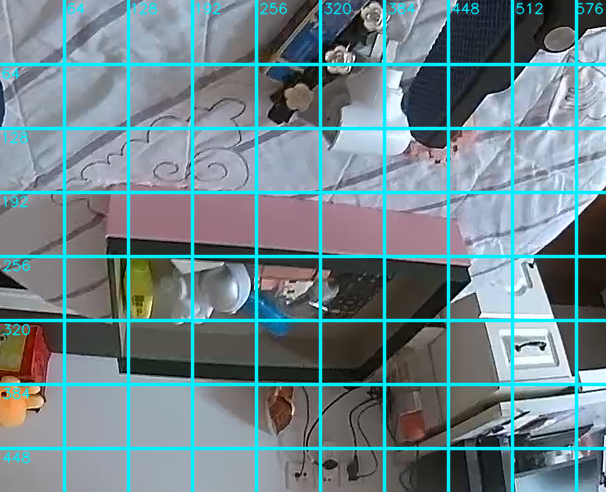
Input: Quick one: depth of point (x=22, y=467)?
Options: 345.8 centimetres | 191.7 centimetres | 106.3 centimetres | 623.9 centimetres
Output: 106.3 centimetres
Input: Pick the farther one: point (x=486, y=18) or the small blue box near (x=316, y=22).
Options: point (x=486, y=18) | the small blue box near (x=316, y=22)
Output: the small blue box near (x=316, y=22)
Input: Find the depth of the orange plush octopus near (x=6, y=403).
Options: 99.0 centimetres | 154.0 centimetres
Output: 99.0 centimetres
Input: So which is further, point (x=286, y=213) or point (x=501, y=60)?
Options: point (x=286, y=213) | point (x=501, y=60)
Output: point (x=286, y=213)
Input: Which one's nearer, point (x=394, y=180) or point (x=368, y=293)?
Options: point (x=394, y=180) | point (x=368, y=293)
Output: point (x=394, y=180)
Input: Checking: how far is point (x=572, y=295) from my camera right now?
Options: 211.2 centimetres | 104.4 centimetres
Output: 211.2 centimetres
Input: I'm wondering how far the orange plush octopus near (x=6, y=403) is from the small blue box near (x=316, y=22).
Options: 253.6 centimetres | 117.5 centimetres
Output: 117.5 centimetres
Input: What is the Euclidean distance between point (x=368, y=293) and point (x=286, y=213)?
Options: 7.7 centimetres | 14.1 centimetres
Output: 14.1 centimetres
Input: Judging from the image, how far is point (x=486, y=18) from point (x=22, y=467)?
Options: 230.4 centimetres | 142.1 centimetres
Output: 142.1 centimetres
